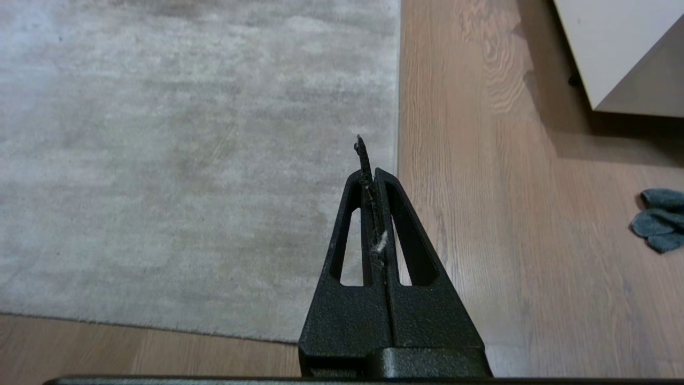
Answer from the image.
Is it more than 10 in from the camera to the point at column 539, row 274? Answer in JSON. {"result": true}
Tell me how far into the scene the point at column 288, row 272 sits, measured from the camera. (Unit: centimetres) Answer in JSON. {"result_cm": 74}
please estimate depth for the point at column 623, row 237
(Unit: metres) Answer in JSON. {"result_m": 0.80}
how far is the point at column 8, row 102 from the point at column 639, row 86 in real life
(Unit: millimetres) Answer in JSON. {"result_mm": 1614}
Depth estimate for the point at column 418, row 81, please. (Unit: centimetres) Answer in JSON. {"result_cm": 103}
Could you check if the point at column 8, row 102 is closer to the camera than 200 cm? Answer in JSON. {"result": true}
